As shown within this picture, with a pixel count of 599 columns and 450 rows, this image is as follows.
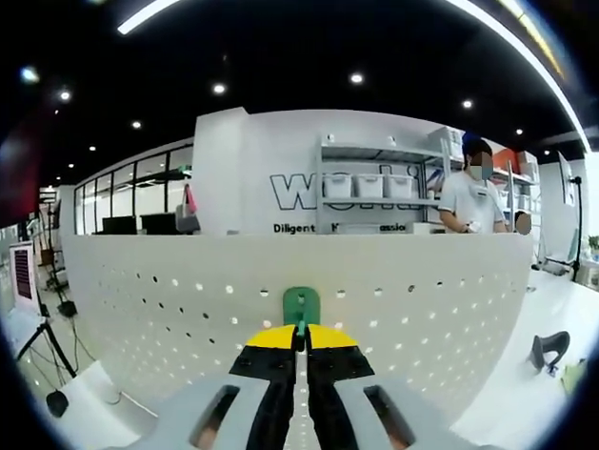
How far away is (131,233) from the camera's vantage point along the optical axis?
2.14 m

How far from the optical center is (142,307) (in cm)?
14.5

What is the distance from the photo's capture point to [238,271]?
0.13 meters

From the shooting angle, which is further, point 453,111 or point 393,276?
point 453,111

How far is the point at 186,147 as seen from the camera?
10.073ft

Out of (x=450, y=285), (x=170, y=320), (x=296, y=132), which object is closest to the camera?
(x=450, y=285)

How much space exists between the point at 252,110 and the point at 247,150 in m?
0.64

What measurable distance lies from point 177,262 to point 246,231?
2520 millimetres

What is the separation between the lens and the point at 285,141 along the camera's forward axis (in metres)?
2.51

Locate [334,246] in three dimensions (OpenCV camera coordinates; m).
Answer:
(0.022, 0.013, 0.125)

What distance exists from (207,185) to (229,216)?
0.52m

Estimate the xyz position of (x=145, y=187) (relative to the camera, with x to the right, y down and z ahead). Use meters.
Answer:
(-3.147, -0.799, 3.183)

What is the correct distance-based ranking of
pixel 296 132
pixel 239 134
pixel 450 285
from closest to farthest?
pixel 450 285 → pixel 239 134 → pixel 296 132

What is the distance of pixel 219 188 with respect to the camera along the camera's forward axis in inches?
92.65

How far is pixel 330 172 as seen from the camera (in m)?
2.47

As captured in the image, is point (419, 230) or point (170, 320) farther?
point (419, 230)

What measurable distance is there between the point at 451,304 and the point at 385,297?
0.07 metres

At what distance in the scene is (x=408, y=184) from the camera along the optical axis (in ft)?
6.03

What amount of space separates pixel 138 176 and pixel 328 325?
185.75 inches

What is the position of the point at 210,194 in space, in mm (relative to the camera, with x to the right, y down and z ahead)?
(-1118, -397, 2358)

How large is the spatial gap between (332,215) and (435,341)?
2376 mm

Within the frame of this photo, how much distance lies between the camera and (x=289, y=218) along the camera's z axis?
2555 millimetres

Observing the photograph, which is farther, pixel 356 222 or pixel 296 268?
pixel 356 222
